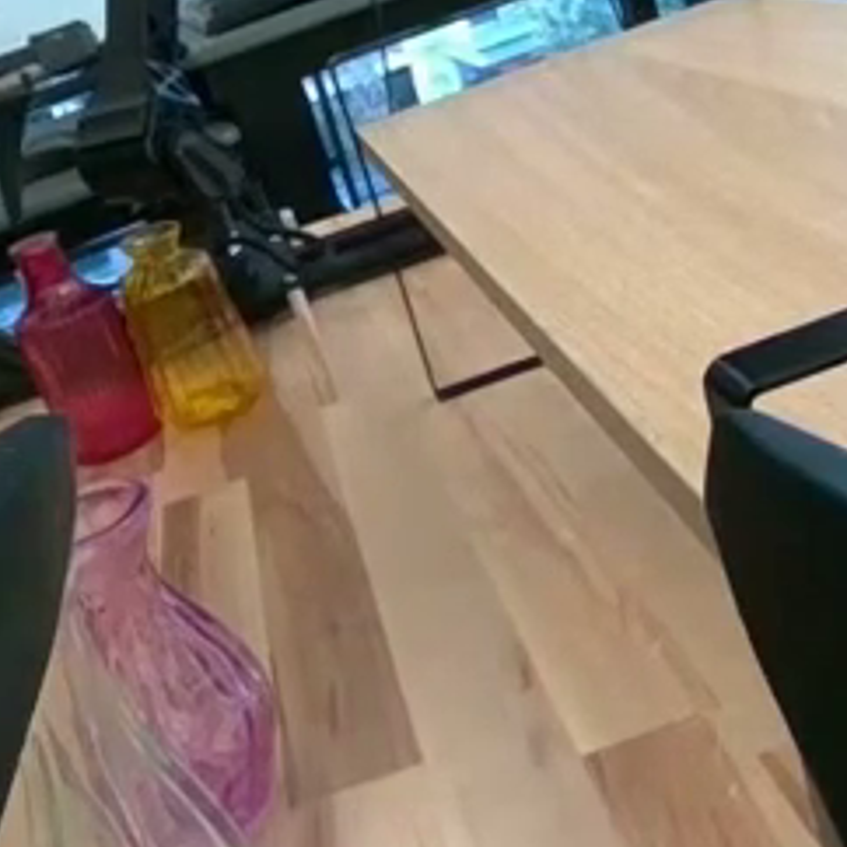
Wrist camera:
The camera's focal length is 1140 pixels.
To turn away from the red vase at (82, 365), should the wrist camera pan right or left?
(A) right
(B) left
(A)
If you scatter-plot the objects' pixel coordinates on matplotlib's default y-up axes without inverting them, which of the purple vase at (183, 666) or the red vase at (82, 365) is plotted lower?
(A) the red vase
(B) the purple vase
(A)
